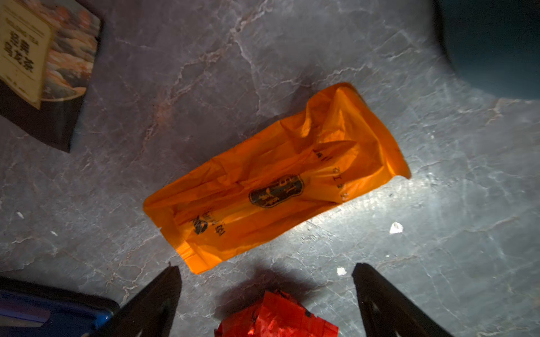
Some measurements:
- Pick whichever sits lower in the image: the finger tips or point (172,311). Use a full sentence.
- Point (172,311) is lower in the image.
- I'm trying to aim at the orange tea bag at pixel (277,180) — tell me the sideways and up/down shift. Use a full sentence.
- Aligning the claw with the orange tea bag in the tool frame takes 0.5 centimeters right and 3.7 centimeters up.
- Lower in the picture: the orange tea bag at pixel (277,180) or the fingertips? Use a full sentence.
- The fingertips are lower in the picture.
